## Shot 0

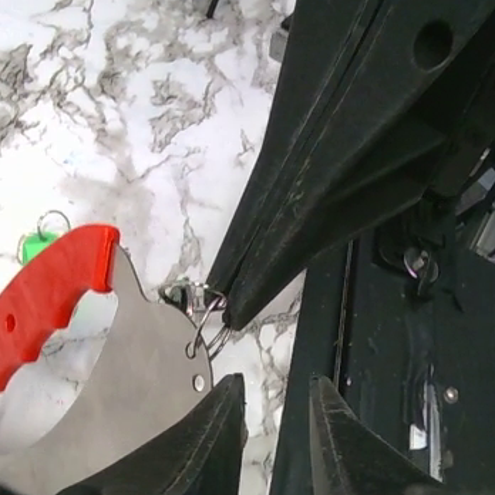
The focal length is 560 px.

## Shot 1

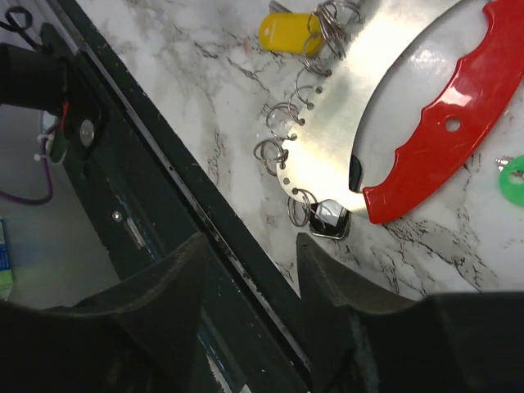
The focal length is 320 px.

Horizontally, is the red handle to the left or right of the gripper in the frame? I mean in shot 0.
left
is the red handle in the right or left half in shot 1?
right
